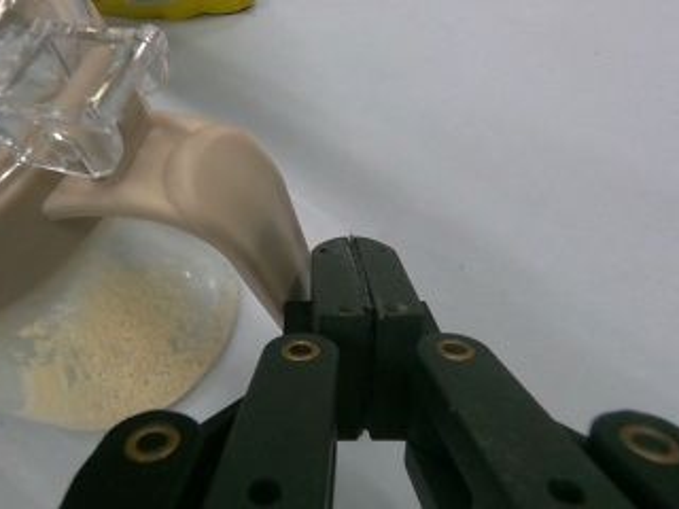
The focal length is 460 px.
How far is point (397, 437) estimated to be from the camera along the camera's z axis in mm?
79

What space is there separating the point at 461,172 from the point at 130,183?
128mm

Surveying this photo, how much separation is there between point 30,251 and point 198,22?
197mm

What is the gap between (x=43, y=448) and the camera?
0.131 meters

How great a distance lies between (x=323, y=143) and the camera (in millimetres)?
178

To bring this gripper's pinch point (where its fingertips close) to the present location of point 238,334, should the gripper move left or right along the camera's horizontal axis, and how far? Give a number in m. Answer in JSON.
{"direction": "left", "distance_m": 0.034}

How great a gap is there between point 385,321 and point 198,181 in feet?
0.117

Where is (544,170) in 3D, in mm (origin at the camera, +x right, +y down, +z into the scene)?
(70, -29, 163)

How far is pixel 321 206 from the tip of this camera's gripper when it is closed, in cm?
5.7

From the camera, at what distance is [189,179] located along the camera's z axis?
0.062 metres

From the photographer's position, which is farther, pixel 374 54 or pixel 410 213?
pixel 374 54

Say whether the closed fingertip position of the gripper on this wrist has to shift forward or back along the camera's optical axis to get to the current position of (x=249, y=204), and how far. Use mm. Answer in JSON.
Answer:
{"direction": "back", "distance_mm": 42}

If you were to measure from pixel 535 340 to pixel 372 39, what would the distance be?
0.145 meters

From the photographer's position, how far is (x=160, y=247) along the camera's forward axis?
0.160 meters

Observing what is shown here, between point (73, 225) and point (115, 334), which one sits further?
point (115, 334)

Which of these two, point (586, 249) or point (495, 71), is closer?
point (586, 249)

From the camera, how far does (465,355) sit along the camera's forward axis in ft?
0.229

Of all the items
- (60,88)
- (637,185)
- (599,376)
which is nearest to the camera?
(60,88)

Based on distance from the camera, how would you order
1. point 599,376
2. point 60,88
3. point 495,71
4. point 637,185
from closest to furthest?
point 60,88
point 599,376
point 637,185
point 495,71

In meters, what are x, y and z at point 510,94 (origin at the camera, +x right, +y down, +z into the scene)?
(0.066, -0.062, 0.182)

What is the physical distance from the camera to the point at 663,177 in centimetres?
15.7

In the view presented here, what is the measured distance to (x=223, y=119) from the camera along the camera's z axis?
0.623 ft

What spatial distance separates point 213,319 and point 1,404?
7.2cm

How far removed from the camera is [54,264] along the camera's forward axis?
7.0 centimetres

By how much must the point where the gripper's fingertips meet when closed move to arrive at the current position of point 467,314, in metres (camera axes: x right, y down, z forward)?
(0.036, 0.012, 0.027)

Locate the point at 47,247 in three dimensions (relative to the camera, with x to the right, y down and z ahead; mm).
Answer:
(-45, -1, 68)
